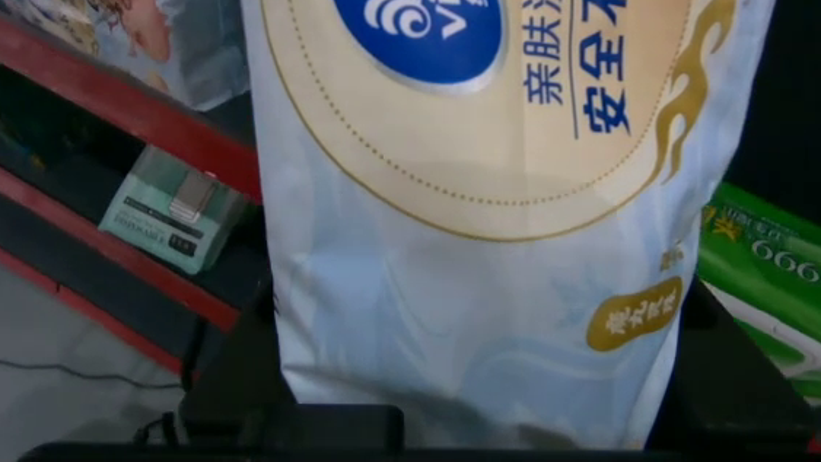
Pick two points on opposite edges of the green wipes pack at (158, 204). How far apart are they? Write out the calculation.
Physical span ≈ 18.0 cm
Endpoints: (122, 185), (224, 241)
Span in the image = √((224 - 122)² + (241 - 185)²) = 116 px
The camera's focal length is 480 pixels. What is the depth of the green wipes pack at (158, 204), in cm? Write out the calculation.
Distance = focal length · physical span / span in the image = 480 · 18.0 / 116 = 74.5 cm
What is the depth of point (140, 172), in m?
0.747
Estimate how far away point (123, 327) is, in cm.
117.5
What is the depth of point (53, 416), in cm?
112.5
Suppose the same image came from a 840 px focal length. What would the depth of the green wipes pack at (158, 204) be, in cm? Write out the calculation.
Distance = focal length · physical span / span in the image = 840 · 18.0 / 116 = 130.3 cm
